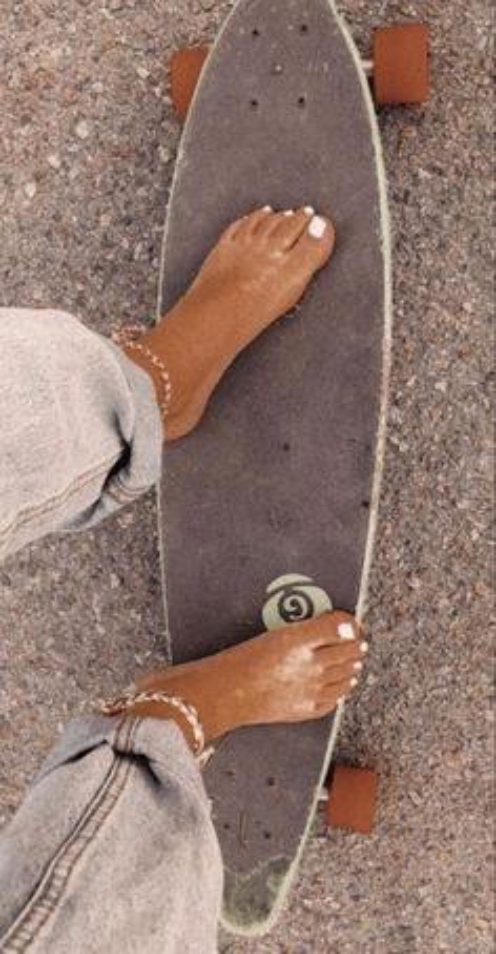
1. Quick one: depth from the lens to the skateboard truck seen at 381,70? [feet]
5.7 ft
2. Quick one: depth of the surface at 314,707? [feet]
5.8 ft
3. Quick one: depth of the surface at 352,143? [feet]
5.7 ft
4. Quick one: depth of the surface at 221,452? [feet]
5.9 ft
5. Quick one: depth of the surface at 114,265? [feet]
6.2 ft
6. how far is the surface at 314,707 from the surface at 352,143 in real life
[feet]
1.7 ft
